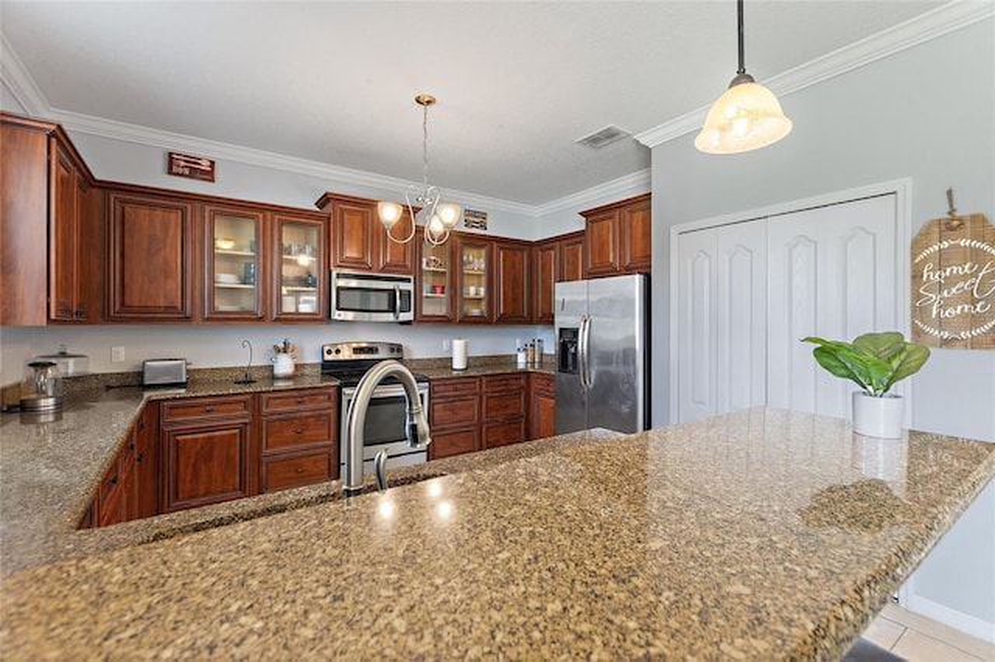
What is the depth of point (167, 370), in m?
3.201
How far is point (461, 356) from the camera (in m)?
4.537
